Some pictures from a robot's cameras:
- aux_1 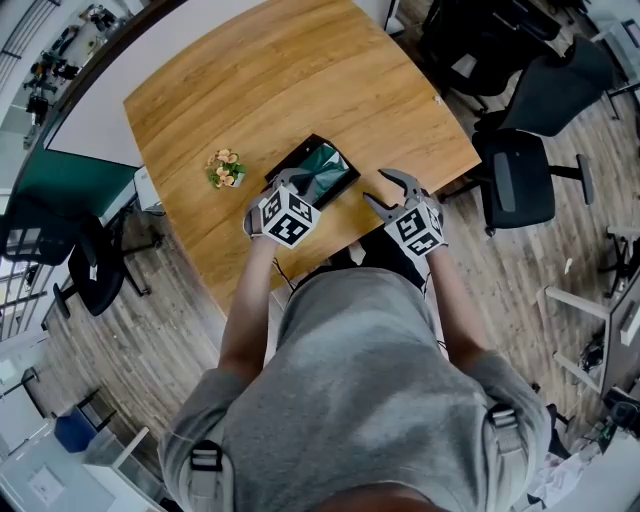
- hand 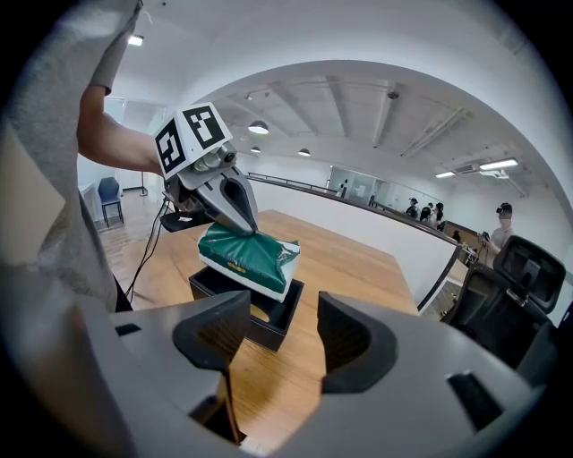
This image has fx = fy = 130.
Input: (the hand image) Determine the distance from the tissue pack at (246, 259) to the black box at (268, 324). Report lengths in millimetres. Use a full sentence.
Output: The real-world distance between the tissue pack at (246, 259) and the black box at (268, 324) is approximately 116 millimeters.
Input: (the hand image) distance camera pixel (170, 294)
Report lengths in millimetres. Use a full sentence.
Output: Pixel (170, 294) is at a depth of 254 millimeters.
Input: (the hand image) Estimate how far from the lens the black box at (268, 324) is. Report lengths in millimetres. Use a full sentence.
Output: The distance between the lens and the black box at (268, 324) is 191 millimeters.
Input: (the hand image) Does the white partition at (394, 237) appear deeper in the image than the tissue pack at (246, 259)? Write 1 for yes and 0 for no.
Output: 1
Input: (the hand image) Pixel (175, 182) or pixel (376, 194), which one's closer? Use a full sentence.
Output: Depth-wise, of pixel (376, 194) and pixel (175, 182), the nearer is pixel (175, 182).
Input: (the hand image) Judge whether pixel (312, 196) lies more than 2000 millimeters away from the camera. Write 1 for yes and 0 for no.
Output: 0
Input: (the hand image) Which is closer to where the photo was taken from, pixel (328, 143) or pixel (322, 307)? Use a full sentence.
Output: Between pixel (328, 143) and pixel (322, 307), the one more in the foreground is pixel (322, 307).
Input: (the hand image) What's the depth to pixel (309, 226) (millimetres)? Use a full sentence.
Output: The depth of pixel (309, 226) is 977 millimeters.
